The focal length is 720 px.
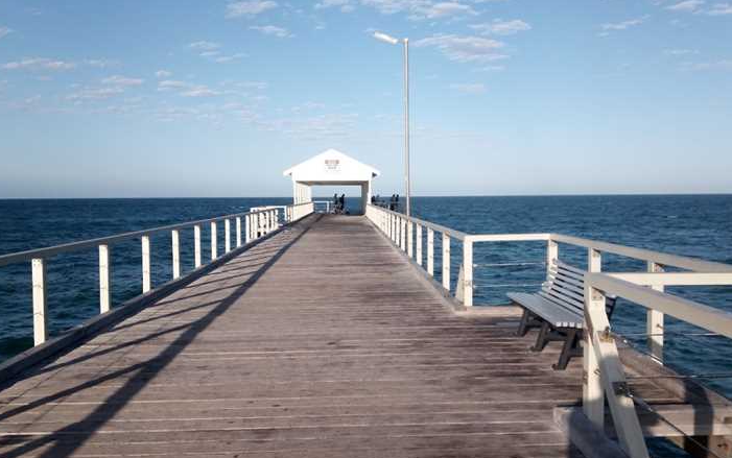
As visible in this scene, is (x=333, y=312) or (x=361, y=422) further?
(x=333, y=312)

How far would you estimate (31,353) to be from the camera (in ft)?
18.3

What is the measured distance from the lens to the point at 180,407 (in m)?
4.51

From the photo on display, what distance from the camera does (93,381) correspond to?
16.8 feet

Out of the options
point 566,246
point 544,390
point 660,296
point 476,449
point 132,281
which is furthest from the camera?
point 566,246

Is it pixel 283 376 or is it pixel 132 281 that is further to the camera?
pixel 132 281

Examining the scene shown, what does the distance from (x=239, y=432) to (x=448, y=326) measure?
3475mm

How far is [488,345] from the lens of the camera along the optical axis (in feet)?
20.3

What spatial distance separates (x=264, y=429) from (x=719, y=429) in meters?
2.59

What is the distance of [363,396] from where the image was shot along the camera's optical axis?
15.4 ft

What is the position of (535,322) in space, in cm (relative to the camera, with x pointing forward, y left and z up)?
(641, -153, -85)

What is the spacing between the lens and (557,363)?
5335 millimetres

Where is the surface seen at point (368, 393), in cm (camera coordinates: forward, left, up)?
(477, -1, -111)

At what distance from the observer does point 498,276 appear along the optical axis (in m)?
26.6

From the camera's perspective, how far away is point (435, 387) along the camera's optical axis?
4.90 meters

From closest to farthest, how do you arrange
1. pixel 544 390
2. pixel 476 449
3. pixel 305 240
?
1. pixel 476 449
2. pixel 544 390
3. pixel 305 240

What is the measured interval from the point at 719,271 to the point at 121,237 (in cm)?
593

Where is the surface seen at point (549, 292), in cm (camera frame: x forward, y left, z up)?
(636, -165, -57)

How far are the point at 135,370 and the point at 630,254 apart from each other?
3.78m

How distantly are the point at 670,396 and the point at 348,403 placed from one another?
2.05 meters

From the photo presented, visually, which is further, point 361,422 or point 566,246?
point 566,246

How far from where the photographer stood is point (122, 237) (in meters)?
7.74

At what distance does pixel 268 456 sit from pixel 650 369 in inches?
113
